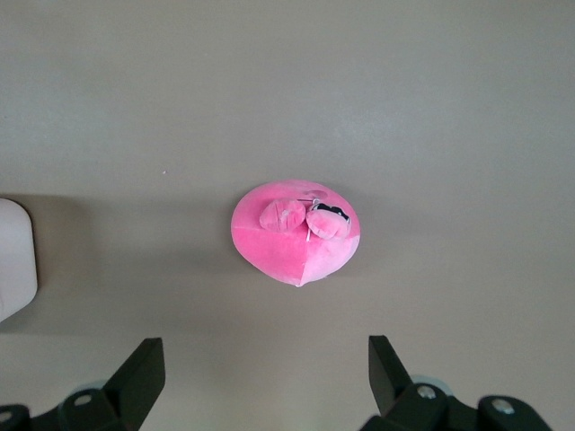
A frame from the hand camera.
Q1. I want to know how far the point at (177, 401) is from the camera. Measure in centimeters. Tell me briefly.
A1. I'd estimate 64.7 cm.

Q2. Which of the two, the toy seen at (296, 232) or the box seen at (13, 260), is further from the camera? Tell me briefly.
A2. The box is the farther one.

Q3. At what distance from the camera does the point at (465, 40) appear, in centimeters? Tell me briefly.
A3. 52.8 cm, roughly.

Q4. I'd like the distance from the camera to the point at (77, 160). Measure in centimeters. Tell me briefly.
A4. Approximately 57.9 cm.

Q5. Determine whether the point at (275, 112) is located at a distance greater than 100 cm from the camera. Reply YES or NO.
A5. NO

